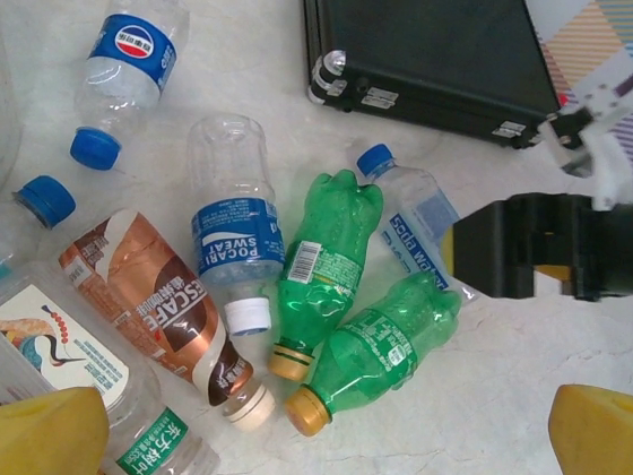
(1) How far is the blue-capped bottle at pixel [126, 67] from me, looking through this camera?
Solution: Approximately 324 mm.
(2) How far into the scene is the brown-labelled bottle at pixel [155, 322], counting from the camera?
Solution: Approximately 265 mm.
(3) Is pixel [139, 438] in excess of 170 mm from the lens?
Solution: Yes.
(4) From the camera, how far is pixel [530, 303]?
Solution: Approximately 460 mm.
(5) Depth difference? pixel [512, 32] vs. pixel [228, 281].
Solution: Approximately 228 mm.
(6) How much is the distance from pixel [228, 281] to the brown-labelled bottle at pixel [155, 322]?
Solution: Approximately 56 mm.
(7) Find the distance between the blue-capped bottle at pixel [126, 67] and pixel [27, 114].
Solution: Approximately 87 mm.
(8) How much more distant than pixel [246, 310] is pixel [286, 154]?
Solution: Approximately 118 mm.
